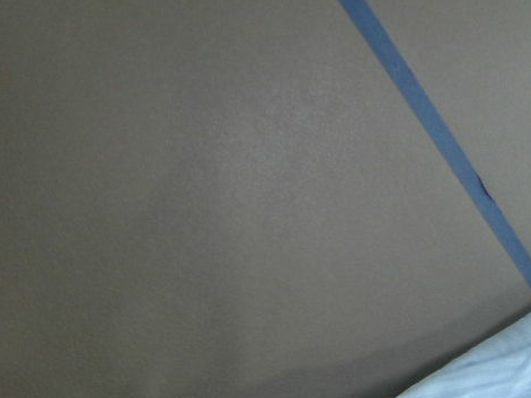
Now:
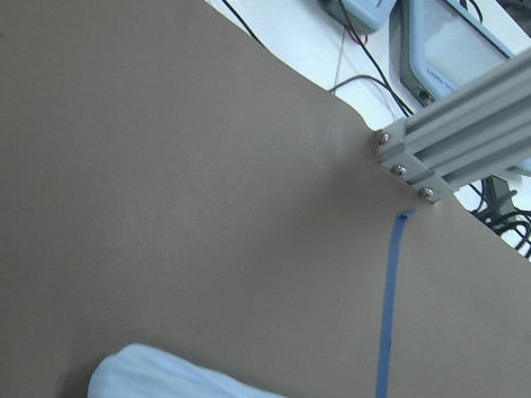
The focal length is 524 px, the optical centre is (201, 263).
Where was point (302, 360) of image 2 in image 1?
out of view
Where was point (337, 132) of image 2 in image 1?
out of view
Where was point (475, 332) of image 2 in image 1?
out of view
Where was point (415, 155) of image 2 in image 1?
out of view
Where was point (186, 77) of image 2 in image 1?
out of view
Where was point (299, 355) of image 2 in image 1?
out of view
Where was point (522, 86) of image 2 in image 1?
out of view
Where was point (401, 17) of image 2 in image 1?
out of view
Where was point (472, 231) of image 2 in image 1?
out of view
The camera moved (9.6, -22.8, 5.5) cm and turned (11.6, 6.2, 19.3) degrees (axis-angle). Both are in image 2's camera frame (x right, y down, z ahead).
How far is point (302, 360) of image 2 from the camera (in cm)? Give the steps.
In image 1: out of view, so can't triangulate
Depth ~ 29.3 cm
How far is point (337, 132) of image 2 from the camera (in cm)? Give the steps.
In image 1: out of view, so can't triangulate
Depth ~ 37.2 cm
